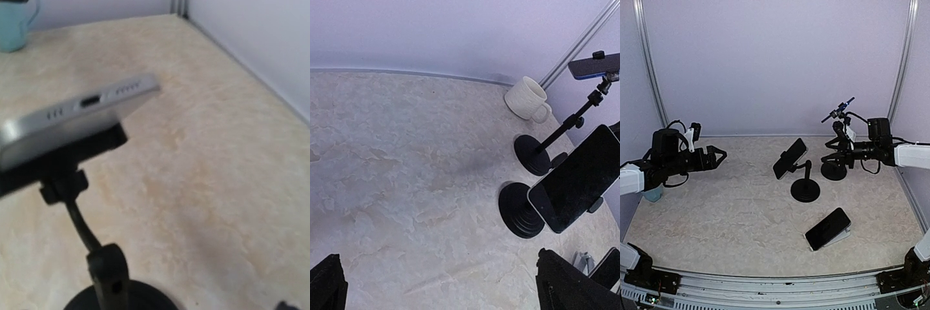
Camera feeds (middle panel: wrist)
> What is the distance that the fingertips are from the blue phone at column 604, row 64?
44.7 cm.
